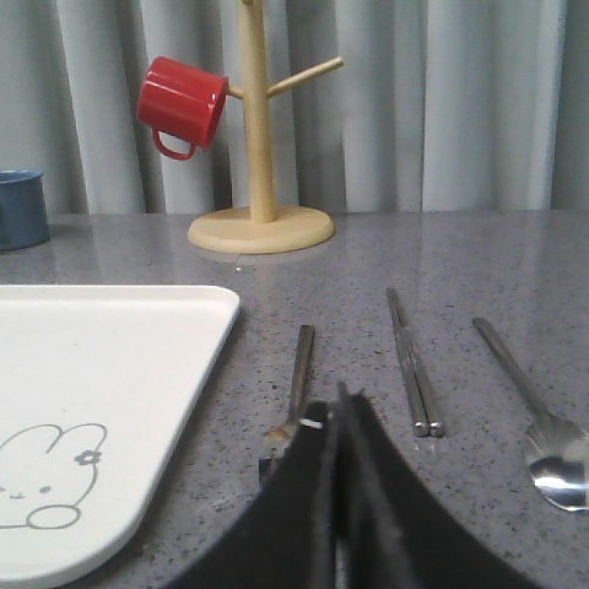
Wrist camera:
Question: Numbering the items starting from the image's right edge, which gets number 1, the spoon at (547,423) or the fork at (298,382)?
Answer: The spoon.

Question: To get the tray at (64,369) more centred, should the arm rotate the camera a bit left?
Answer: Yes.

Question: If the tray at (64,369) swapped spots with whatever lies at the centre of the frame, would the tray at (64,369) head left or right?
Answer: Right.

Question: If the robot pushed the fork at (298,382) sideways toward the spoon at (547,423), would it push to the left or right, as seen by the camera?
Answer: Right.

